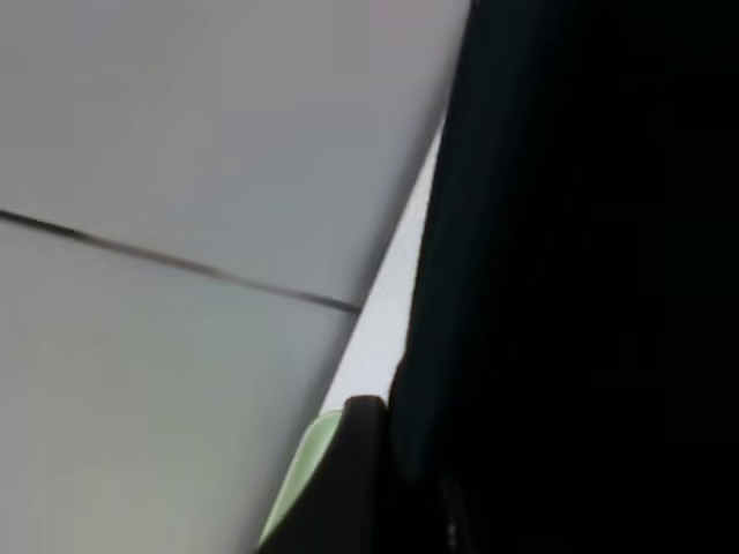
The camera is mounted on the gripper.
Q1. In this picture, how far from the camera is point (224, 283) in cm? Round it. Digits only.
A1. 37

Q2. In this picture, how far from the camera is point (163, 368) in cm? Round it. Digits only.
A2. 37

Q3. In this picture, how far from the camera is point (268, 217) in cm? Round it. Digits only.
A3. 38

